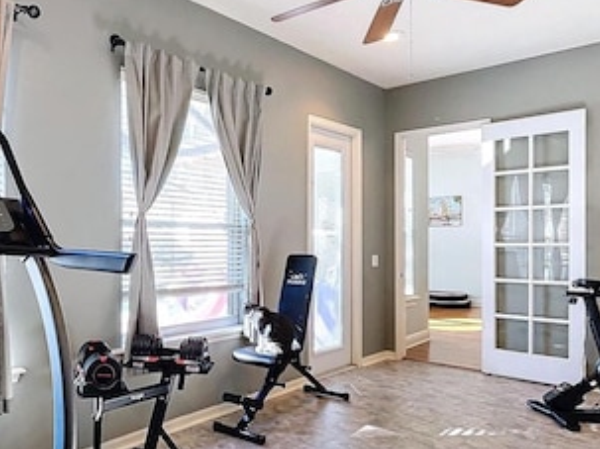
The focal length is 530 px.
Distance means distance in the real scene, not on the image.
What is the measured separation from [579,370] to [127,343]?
3.97 metres

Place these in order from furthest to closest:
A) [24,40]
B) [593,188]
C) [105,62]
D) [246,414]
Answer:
[593,188], [246,414], [105,62], [24,40]

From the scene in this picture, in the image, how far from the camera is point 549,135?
5432 mm

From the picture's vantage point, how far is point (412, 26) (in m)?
4.58

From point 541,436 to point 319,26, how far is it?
3332 mm

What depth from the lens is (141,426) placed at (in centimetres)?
318

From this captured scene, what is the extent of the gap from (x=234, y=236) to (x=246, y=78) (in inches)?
49.7

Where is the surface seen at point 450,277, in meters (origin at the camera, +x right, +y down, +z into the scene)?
(2.69, 1.04, 11.07)

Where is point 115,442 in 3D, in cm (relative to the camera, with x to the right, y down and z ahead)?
(-112, 132, 299)

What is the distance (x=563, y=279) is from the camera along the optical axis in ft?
17.6

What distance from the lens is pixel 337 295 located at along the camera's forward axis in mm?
5480

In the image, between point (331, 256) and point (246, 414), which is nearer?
point (246, 414)

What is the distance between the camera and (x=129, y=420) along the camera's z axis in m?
3.11

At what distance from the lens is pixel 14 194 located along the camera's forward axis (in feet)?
8.21

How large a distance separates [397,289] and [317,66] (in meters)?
2.60

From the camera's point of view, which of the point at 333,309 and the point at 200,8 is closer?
the point at 200,8

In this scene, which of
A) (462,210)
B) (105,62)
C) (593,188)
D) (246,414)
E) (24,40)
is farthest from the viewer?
(462,210)

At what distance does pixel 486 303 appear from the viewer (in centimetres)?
566

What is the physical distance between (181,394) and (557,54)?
175 inches

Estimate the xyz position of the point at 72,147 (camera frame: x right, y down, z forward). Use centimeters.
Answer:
(-130, -44, 279)

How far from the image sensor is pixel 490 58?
5.49m

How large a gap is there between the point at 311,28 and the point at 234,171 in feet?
4.54
